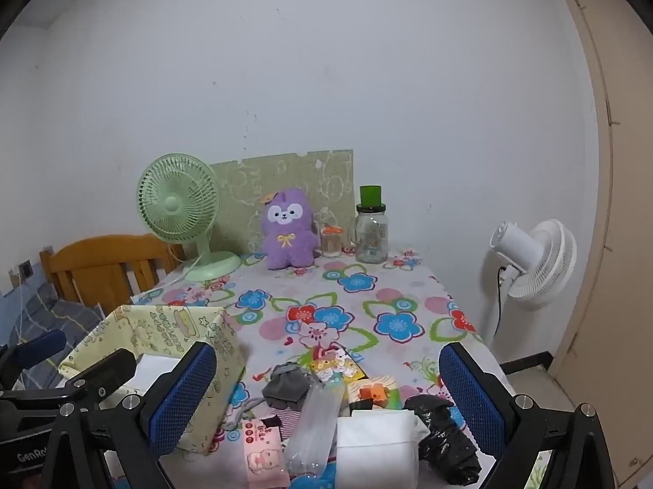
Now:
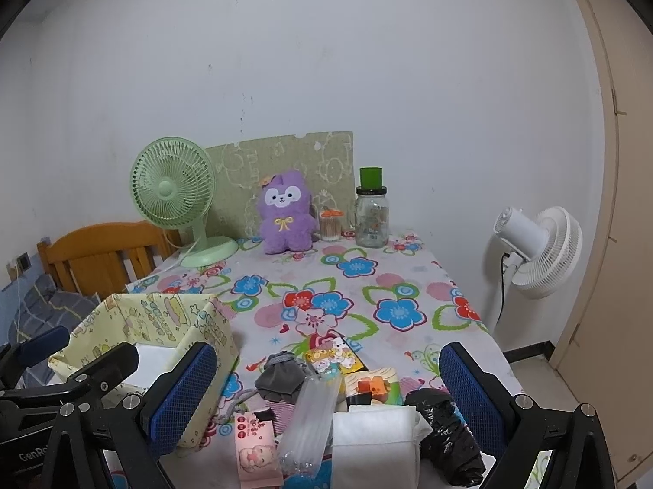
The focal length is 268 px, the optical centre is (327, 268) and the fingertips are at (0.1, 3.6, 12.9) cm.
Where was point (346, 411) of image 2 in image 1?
[349, 415]
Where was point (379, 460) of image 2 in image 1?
[381, 460]
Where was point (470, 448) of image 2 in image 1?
[466, 448]
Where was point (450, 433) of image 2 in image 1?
[446, 435]
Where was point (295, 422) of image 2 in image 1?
[302, 426]
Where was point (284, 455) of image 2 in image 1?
[291, 457]
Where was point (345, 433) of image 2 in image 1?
[349, 435]
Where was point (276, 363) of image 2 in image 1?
[282, 373]
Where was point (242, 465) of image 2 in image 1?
[250, 468]
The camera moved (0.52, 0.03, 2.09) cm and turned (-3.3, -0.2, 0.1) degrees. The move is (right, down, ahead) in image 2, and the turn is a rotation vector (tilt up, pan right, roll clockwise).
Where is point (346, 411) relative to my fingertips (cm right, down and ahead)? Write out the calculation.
In image 1: (349, 415)
Lens distortion: too large to triangulate
Estimated depth ≈ 21.5 cm
Right of the camera ≈ 1.7 cm
Down from the camera ≈ 12.9 cm
From the fingertips = (right, down, depth) - fingertips = (1.7, 12.9, 21.5) - (0.1, 3.6, 12.9) = (1.6, 9.3, 8.6) cm
Between the fingers? no
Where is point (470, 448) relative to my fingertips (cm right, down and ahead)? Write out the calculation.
In image 1: (466, 448)
Lens distortion: too large to triangulate
Estimated depth ≈ 16.4 cm
Right of the camera ≈ 12.2 cm
Down from the camera ≈ 15.3 cm
From the fingertips = (right, down, depth) - fingertips = (12.2, 15.3, 16.4) - (0.1, 3.6, 12.9) = (12.1, 11.7, 3.5) cm
Between the fingers? no
